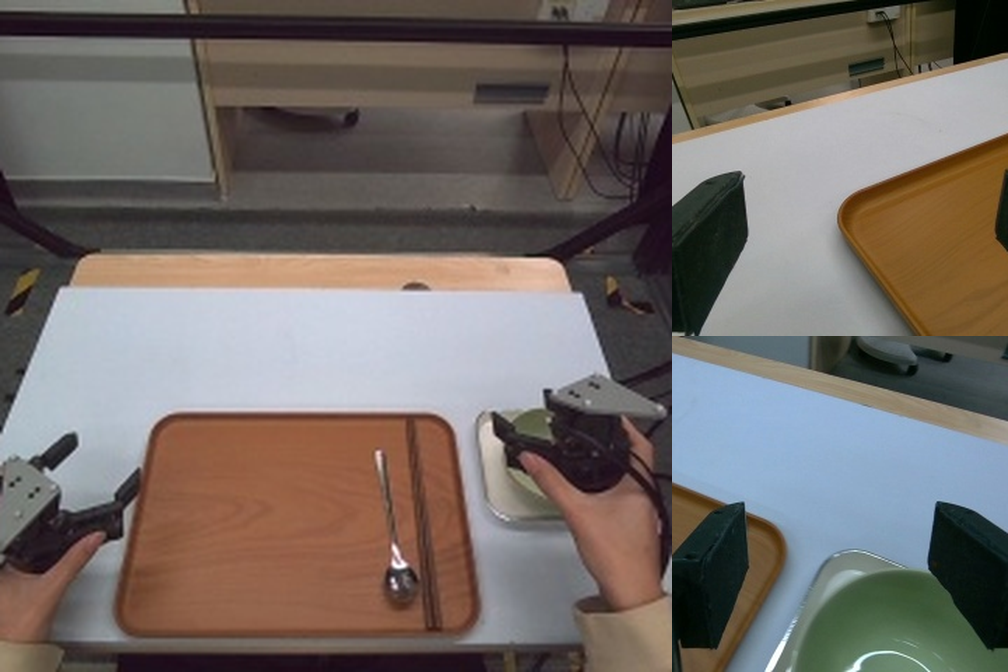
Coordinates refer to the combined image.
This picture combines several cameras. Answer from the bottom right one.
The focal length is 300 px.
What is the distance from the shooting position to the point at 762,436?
0.339 metres

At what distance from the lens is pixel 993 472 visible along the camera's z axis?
1.113ft

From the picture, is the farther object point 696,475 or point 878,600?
point 696,475

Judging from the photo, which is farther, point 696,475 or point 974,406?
point 974,406

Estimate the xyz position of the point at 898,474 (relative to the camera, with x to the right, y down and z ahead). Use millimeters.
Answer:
(59, -31, 321)

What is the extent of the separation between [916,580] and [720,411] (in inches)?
12.33

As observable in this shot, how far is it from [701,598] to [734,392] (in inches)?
15.16

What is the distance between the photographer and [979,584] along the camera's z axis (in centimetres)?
8.1

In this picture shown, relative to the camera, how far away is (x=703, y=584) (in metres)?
0.066

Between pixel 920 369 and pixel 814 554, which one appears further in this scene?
pixel 920 369

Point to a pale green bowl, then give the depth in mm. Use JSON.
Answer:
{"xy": [895, 630], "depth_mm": 188}

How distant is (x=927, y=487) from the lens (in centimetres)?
31.3

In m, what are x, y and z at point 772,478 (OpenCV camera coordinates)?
(-0.068, -0.026, 0.297)

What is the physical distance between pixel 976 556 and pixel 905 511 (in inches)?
8.23

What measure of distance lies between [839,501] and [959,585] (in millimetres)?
203

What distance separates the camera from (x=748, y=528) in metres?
0.250

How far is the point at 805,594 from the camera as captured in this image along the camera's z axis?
223 millimetres

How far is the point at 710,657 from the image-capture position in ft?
0.601
